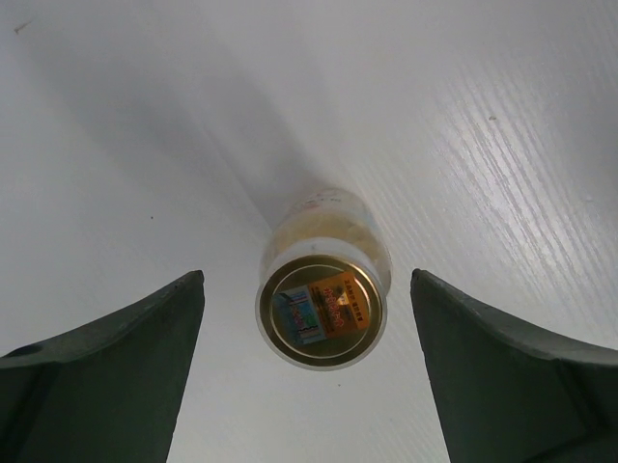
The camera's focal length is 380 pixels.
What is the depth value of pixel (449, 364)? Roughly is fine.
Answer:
109 mm
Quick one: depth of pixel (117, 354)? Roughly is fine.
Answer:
84 mm
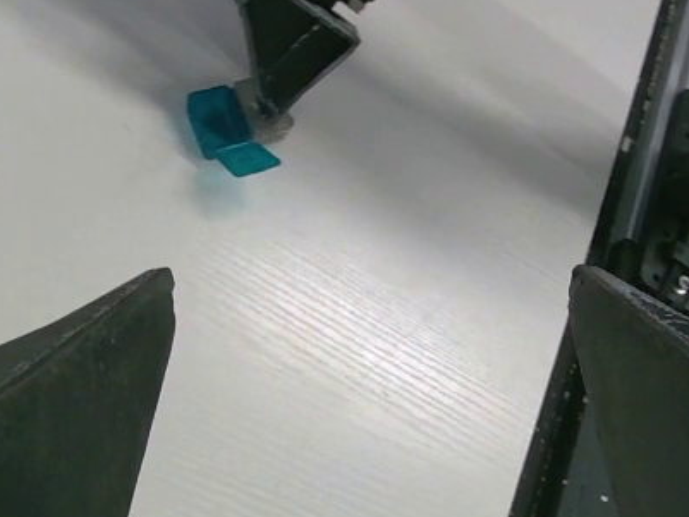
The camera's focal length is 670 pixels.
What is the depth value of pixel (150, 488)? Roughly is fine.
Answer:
356 mm
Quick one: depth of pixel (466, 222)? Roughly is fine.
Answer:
459 mm
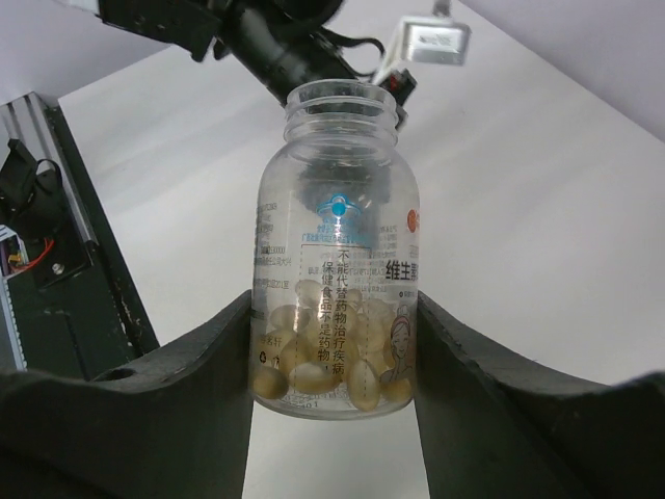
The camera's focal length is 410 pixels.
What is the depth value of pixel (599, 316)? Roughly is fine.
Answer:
447 mm
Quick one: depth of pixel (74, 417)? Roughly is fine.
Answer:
47 mm
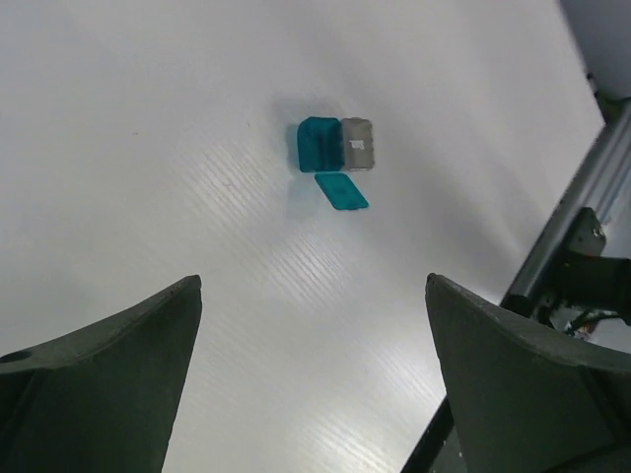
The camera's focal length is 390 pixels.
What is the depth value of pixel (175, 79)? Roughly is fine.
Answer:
247 mm
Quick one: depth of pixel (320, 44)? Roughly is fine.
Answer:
300 mm
